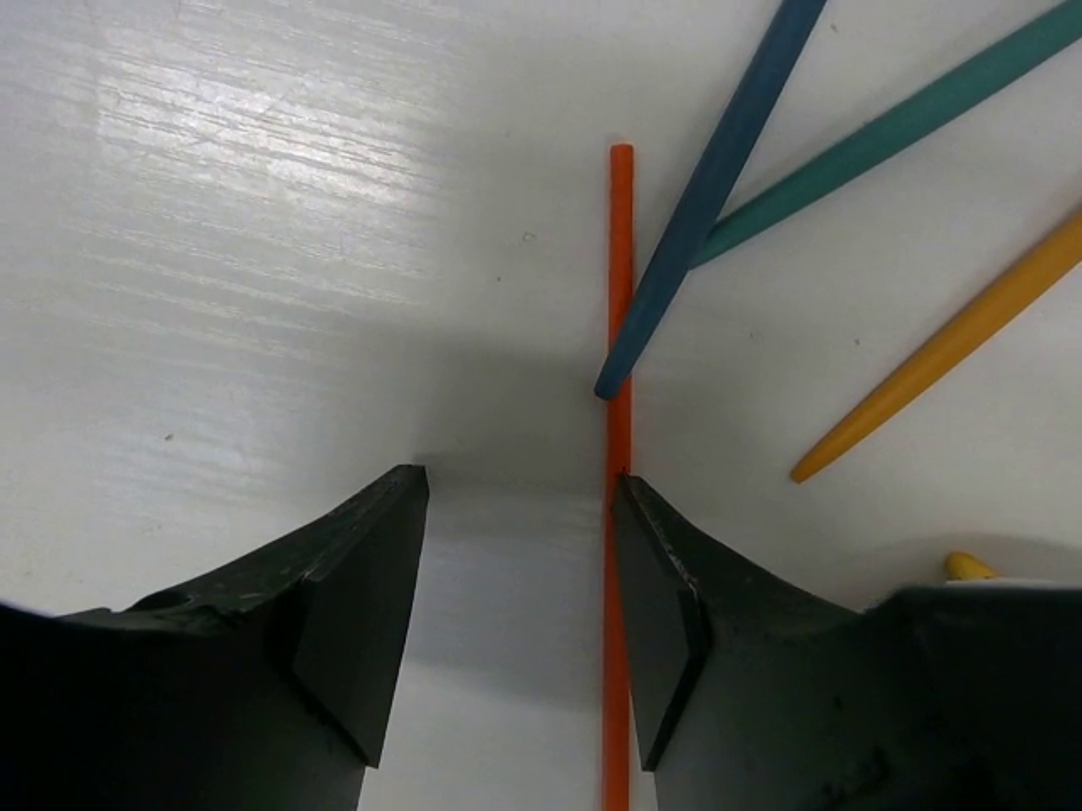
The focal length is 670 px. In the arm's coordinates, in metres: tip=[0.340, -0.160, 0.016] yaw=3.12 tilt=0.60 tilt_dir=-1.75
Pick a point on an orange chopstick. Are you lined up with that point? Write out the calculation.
Orange chopstick: pixel (621, 156)
Going straight down, the gripper lands at: (512, 475)
Offset right in the image: about 0.023 m
Offset up in the image: about 0.070 m
Image right, in the arm's axes = (cos(yaw), sin(yaw)) = (cos(3.12), sin(3.12)) = (-1.000, 0.022)
Image up, in the arm's axes = (-sin(yaw), cos(yaw)) = (-0.022, -1.000)
Move = offset right * image right + offset up * image up = 0.023 * (-1.000, 0.022) + 0.070 * (-0.022, -1.000) = (-0.025, -0.069) m
Goal = tip + move = (0.340, -0.160) + (-0.025, -0.069) = (0.315, -0.229) m
Length of the move = sqrt((-0.025)^2 + (-0.069)^2) = 0.073 m
Lined up (within 0.02 m)? 0.073 >= 0.02, so no
